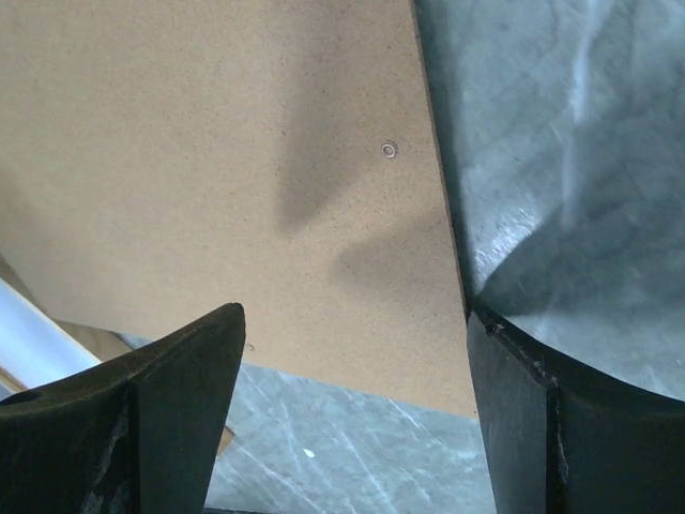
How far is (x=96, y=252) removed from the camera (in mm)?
256

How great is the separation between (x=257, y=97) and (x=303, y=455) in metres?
0.246

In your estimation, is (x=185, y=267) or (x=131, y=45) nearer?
(x=131, y=45)

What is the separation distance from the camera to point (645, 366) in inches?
5.07

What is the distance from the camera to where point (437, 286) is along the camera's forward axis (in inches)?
5.82

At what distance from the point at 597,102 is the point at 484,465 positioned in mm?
167

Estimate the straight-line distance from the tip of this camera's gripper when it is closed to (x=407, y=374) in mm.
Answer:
50

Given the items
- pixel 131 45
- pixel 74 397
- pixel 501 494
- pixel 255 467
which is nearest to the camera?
pixel 74 397

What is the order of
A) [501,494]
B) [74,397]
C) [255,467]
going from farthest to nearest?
[255,467] → [501,494] → [74,397]

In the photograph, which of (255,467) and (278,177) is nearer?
(278,177)

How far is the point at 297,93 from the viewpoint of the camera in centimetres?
13.2

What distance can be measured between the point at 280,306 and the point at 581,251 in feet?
0.401

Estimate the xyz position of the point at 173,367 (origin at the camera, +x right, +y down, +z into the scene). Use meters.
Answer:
(-0.035, 0.023, 0.099)

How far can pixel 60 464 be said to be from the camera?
0.210ft

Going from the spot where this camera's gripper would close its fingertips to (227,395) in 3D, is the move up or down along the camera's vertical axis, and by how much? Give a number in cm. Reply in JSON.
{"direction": "down", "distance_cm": 2.1}

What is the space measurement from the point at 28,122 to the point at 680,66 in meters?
0.244

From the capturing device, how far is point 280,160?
0.150m

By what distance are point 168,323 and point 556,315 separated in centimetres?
20.6

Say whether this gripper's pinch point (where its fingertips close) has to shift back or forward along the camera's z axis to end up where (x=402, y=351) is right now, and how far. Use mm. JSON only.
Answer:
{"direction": "forward", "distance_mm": 27}

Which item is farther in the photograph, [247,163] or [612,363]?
[247,163]

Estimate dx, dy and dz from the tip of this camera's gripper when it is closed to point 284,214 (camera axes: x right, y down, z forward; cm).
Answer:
(-2.4, -3.3, 1.4)

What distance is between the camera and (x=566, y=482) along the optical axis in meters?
0.070

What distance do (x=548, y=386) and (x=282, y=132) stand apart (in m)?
0.104

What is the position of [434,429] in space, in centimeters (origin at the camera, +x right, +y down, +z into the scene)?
(4.2, 7.8, 20.8)

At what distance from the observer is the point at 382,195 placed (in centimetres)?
13.7

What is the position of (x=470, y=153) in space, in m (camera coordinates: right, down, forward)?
(0.033, -0.027, 0.119)

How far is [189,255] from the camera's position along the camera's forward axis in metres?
0.211
